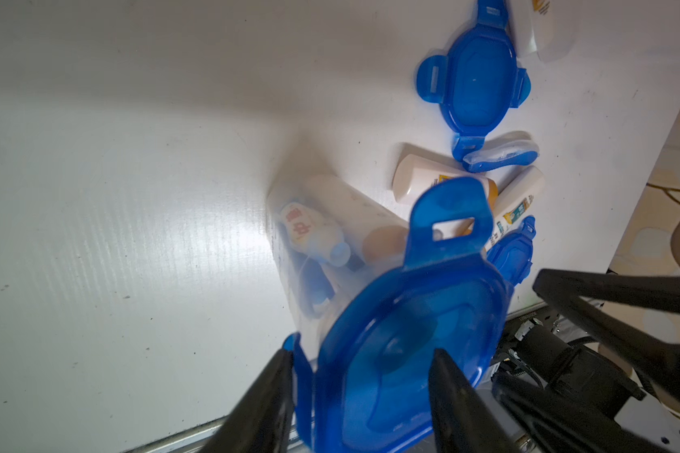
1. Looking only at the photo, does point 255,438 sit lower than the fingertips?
yes
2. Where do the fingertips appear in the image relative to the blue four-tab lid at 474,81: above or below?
below
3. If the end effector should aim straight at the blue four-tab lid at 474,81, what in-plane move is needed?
9.7 cm to the right / 7.5 cm up
